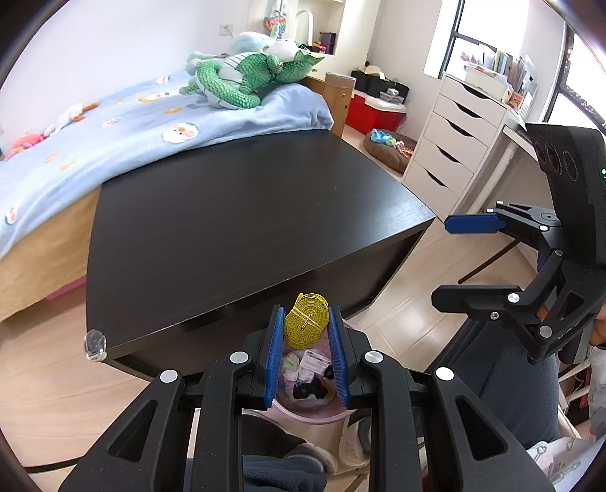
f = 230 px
Measured across, the coiled yellow measuring tape comes to 2.0 centimetres.
